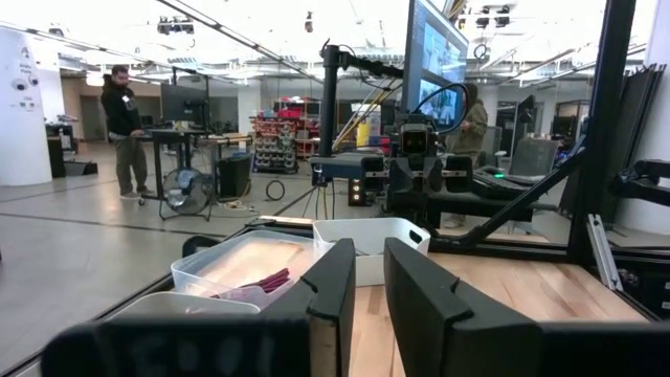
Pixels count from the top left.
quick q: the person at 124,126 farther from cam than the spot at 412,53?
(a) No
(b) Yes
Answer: b
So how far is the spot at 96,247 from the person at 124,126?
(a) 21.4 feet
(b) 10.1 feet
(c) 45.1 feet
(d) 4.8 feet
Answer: d
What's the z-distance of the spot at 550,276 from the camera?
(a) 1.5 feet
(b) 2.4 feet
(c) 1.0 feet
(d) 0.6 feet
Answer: a
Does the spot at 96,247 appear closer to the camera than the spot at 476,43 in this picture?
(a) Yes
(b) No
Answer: a
